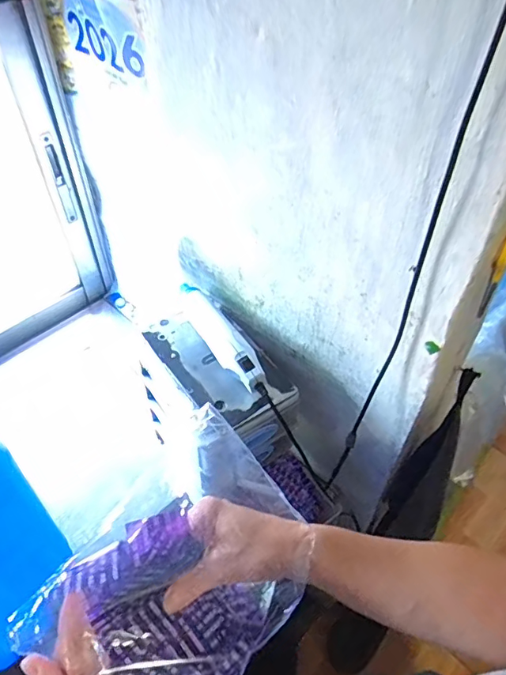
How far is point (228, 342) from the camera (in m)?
0.65
